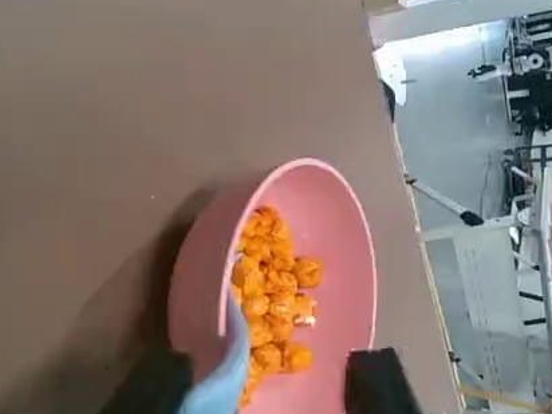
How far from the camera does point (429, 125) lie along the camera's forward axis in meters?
3.28

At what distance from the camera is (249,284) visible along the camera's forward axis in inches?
10.03

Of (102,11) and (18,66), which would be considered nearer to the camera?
(18,66)

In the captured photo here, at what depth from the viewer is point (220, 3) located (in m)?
0.28

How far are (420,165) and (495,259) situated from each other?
847 mm

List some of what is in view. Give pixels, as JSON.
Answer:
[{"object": "blue spoon", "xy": [216, 387]}]

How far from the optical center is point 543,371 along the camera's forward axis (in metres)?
2.61

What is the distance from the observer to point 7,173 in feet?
0.59

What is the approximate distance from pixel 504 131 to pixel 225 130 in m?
5.64

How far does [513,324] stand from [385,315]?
2.44 metres

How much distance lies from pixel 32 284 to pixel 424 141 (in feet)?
10.40

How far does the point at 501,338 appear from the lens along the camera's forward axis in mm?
2650

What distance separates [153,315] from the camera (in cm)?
23.1

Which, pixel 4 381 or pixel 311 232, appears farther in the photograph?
pixel 311 232

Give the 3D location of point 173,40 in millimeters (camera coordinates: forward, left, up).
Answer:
(249, 48, 79)

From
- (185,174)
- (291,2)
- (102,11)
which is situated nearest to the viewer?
(102,11)

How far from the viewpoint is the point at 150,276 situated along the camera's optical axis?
23.0 centimetres

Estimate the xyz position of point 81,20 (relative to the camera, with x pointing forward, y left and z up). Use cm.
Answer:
(20.6, 7.6, 7.3)
